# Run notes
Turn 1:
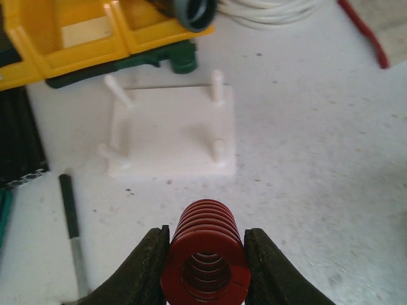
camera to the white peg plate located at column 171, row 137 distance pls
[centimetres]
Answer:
31.8
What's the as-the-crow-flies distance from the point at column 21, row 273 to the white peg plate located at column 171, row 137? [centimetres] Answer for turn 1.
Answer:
24.5
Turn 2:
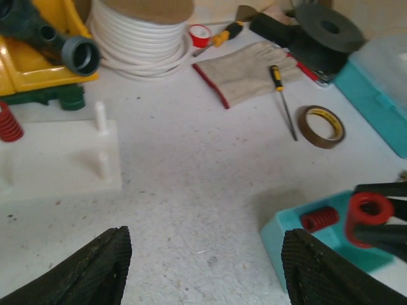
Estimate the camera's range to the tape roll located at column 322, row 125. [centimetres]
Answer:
53.1
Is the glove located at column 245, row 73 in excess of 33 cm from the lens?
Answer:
yes
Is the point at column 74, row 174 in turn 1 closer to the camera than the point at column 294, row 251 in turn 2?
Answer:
no
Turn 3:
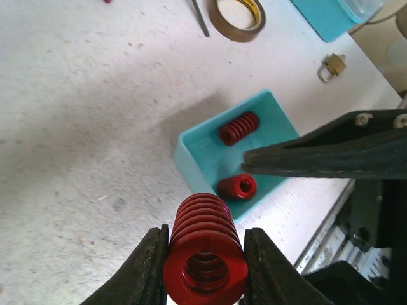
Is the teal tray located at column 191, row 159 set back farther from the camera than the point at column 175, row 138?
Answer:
no
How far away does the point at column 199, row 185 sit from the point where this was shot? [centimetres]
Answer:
28.1
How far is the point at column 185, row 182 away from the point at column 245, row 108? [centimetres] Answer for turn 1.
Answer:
12.6
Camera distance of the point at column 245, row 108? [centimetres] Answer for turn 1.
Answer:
33.2
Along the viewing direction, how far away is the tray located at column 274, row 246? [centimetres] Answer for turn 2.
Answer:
33.5
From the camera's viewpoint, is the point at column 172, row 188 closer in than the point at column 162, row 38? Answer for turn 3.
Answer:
yes
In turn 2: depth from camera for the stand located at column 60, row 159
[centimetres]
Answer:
34.7
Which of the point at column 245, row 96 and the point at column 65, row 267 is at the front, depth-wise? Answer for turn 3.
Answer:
point at column 65, row 267
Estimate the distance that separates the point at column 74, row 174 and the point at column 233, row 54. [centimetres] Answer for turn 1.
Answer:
27.3
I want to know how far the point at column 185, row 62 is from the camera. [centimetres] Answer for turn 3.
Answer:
36.3
